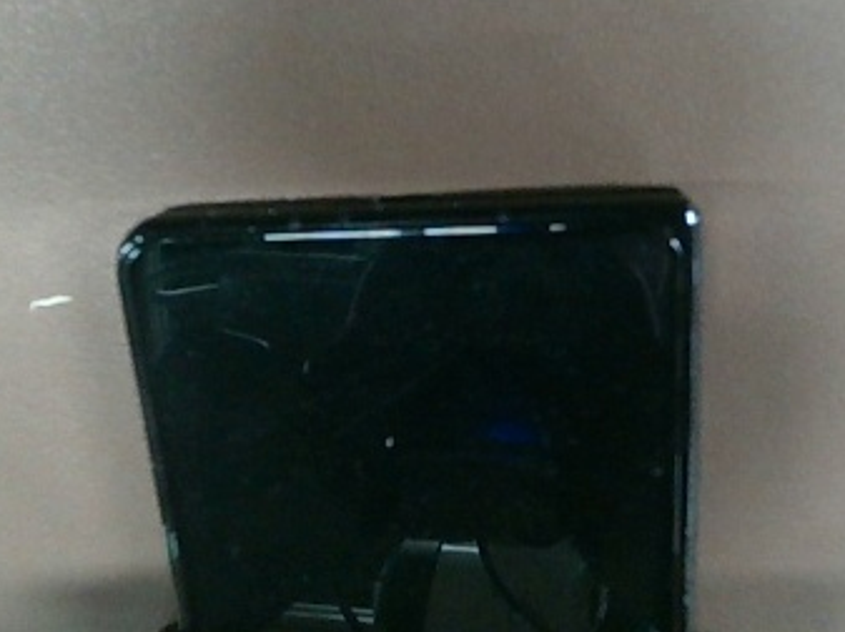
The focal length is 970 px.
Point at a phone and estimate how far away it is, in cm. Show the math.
Location: (417, 402)
Edge pixels: (169, 551), (690, 551)
Apparent span = 690 - 169 = 521 px
Real span: about 6.8 cm
Depth = focal length * real span / apparent span = 970 * 6.8 / 521 = 12.7 cm
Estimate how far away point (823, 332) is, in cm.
13.2
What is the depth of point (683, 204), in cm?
11.5
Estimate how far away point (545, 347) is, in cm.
11.8
